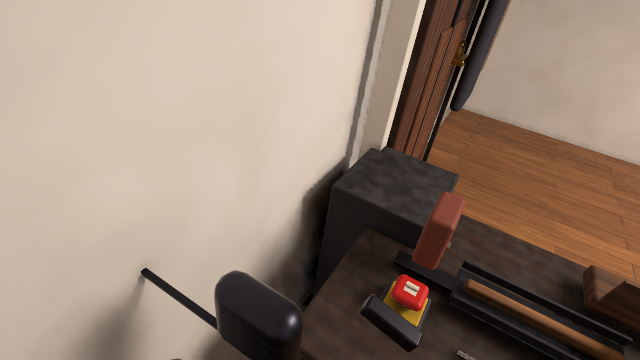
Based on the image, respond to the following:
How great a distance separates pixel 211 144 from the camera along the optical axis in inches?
25.03

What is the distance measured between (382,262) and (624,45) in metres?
3.428

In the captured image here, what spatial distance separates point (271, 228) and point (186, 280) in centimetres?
31.5

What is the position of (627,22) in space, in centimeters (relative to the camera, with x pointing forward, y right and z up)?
(285.9, 256.1, 131.2)

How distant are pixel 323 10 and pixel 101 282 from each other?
0.696m

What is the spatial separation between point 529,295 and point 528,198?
2064 mm

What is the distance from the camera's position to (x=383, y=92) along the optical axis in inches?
44.46

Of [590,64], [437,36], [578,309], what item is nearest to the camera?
[578,309]

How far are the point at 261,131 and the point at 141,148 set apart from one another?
0.967 feet

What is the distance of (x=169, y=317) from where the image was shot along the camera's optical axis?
0.741 metres

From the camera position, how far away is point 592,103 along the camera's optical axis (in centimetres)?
323.5

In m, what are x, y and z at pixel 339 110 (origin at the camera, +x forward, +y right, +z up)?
(1.099, 0.062, 0.223)

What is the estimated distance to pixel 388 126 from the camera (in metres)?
1.197

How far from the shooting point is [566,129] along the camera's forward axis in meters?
3.442

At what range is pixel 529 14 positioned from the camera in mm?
3166

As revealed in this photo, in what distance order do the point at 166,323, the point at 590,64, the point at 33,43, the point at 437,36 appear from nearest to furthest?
the point at 33,43 < the point at 166,323 < the point at 437,36 < the point at 590,64

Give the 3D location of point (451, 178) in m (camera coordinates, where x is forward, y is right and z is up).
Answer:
(1.152, 0.441, 0.005)

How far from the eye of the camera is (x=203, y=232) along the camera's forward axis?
0.725 m

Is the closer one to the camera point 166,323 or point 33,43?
point 33,43

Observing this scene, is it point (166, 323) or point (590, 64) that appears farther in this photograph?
point (590, 64)

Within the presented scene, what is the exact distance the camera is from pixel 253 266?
1.008 m

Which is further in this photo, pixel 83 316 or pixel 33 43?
pixel 83 316

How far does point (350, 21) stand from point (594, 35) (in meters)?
3.229
